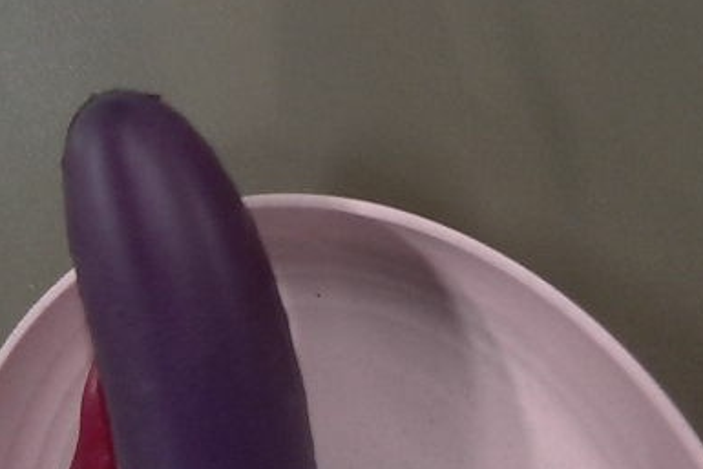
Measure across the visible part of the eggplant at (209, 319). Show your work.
True span ≈ 3.4 cm
Endpoints: (94, 343), (282, 305)
Apparent span = √((282 − 94)² + (343 − 305)²) = 192 px
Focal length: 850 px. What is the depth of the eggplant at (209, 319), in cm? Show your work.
Depth = focal length × true span / apparent span = 850 × 3.4 / 192 = 15.1 cm
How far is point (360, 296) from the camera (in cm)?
21.1
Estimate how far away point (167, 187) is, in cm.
14.8
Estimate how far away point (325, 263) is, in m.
0.211
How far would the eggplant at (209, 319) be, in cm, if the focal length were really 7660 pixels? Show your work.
Depth = focal length × true span / apparent span = 7660 × 3.4 / 192 = 135.6 cm
